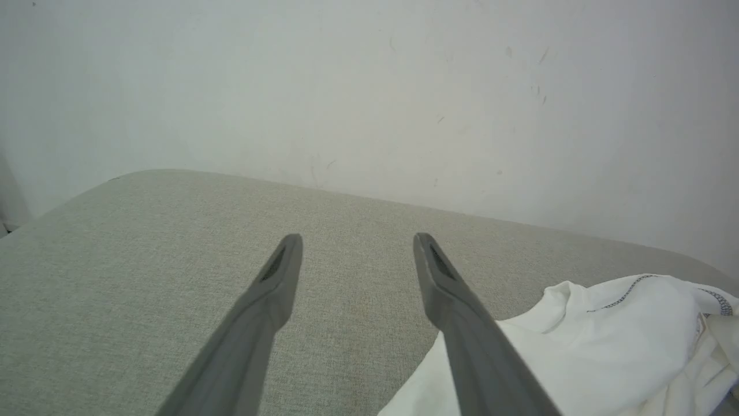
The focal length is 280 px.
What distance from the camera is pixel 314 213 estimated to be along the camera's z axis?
378 mm

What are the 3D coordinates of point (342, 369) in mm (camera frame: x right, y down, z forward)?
(-17, 115, 195)

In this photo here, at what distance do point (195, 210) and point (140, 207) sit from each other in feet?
0.21

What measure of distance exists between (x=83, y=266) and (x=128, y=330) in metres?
0.10

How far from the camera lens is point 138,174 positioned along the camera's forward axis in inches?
16.85

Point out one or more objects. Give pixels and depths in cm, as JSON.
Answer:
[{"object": "garment", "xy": [605, 341], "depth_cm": 20.8}, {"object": "pale wall", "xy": [369, 87], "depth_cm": 52.1}]

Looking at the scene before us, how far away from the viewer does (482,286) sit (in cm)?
28.7

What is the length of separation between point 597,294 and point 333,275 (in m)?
0.24

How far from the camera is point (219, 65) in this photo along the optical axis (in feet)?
1.68

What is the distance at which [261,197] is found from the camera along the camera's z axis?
1.312ft

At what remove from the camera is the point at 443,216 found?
0.43m

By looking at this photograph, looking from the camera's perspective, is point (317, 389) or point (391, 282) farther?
point (391, 282)

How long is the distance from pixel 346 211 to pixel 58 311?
0.29 metres

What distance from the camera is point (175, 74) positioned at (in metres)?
0.52

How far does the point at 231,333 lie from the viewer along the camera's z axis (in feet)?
0.21

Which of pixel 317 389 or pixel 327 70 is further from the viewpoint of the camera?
pixel 327 70

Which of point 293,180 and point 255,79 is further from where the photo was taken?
point 293,180

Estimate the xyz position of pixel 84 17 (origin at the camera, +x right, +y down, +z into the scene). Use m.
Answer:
(-0.504, -0.332, 0.474)
